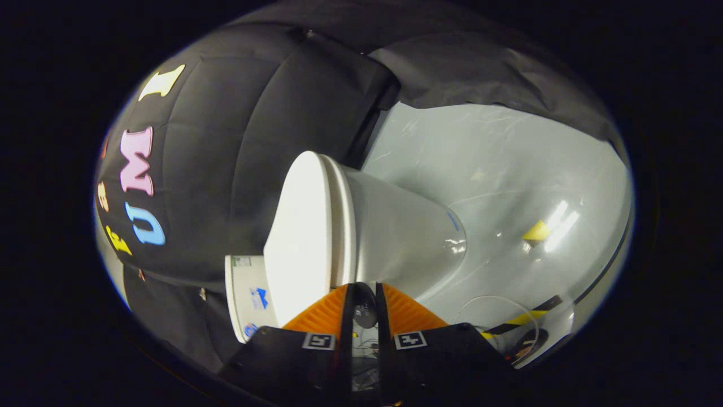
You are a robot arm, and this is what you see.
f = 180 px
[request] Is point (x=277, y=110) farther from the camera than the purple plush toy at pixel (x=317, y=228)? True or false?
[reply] The camera can't see the purple plush toy from here.
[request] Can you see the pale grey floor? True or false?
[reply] true
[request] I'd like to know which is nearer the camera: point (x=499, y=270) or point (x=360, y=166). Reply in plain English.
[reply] The closer one is point (x=499, y=270).
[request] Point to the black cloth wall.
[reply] (x=254, y=113)
